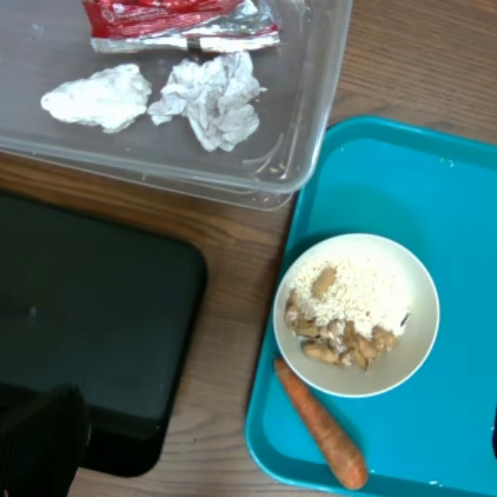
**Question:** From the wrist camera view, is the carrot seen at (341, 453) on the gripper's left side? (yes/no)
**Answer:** No.

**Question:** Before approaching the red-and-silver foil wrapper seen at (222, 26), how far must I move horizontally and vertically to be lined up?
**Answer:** Approximately 4.7 centimetres to the left and 7.5 centimetres up.

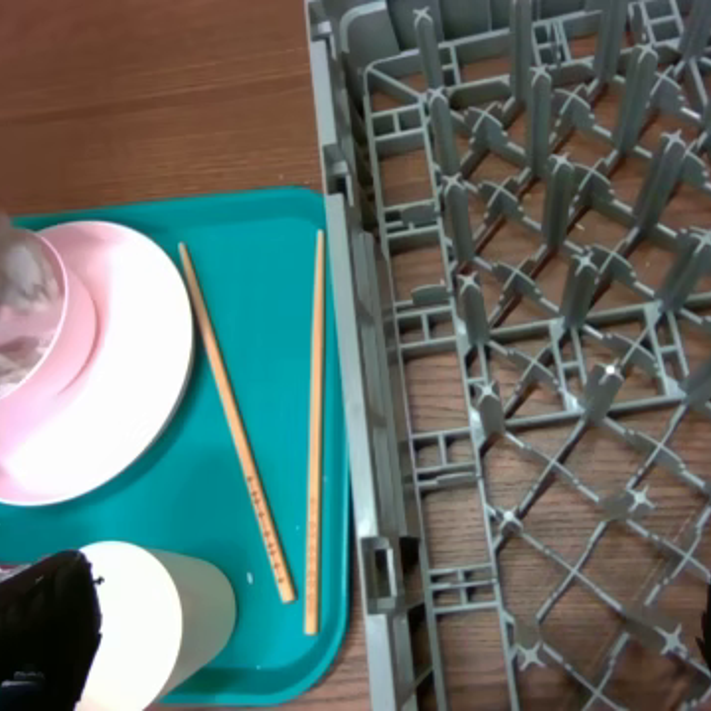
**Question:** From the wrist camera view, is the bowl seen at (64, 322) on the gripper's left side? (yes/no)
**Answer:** Yes.

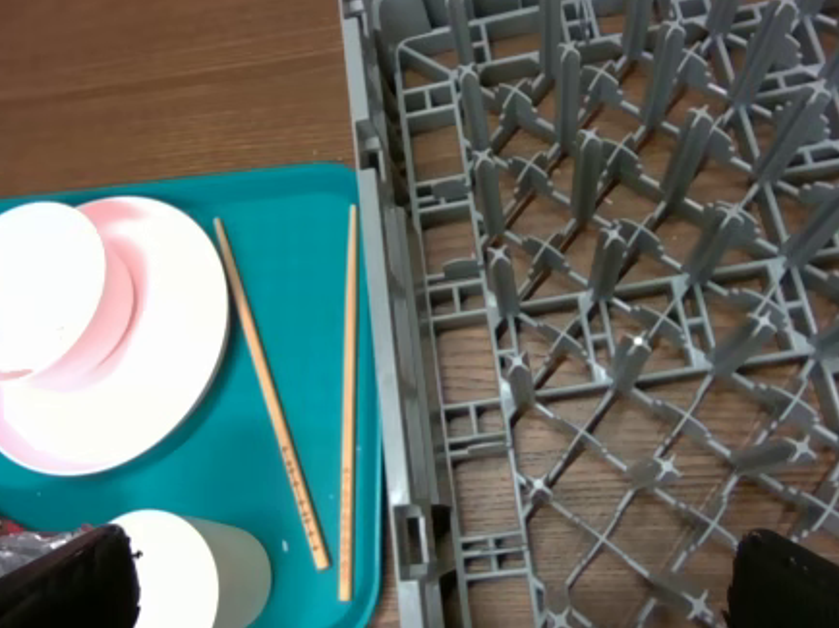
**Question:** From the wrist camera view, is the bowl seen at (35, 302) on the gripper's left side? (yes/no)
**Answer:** Yes.

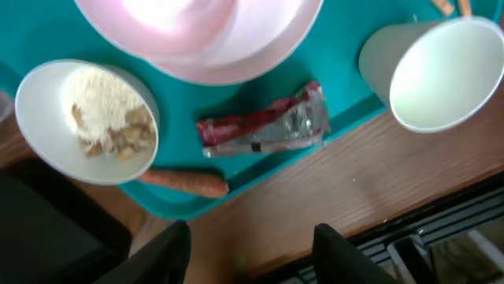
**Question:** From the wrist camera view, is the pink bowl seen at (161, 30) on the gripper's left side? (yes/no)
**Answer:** Yes.

